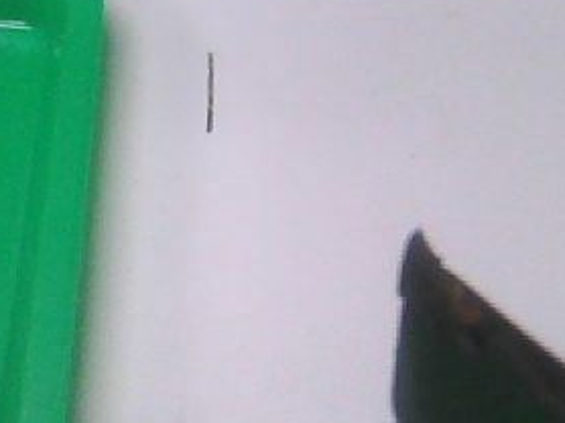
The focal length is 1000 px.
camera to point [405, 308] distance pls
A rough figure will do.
That's 11 centimetres.

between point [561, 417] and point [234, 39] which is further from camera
point [234, 39]

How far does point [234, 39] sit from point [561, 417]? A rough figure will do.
They're about 33 centimetres apart.

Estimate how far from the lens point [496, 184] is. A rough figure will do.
Looks like 39 centimetres.

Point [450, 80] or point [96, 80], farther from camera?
Point [450, 80], I'd say.

